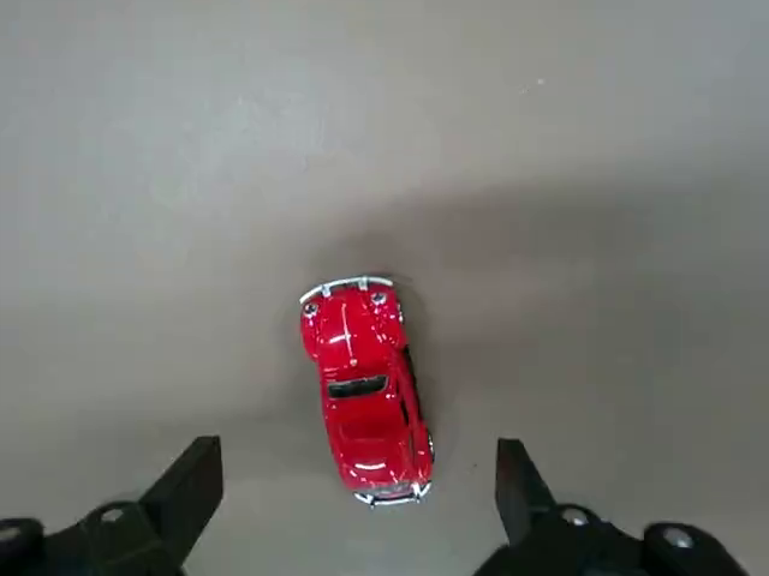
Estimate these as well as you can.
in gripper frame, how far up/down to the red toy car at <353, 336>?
2.7 cm up

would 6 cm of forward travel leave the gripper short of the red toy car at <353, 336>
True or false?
false

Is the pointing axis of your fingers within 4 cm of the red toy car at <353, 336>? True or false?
true

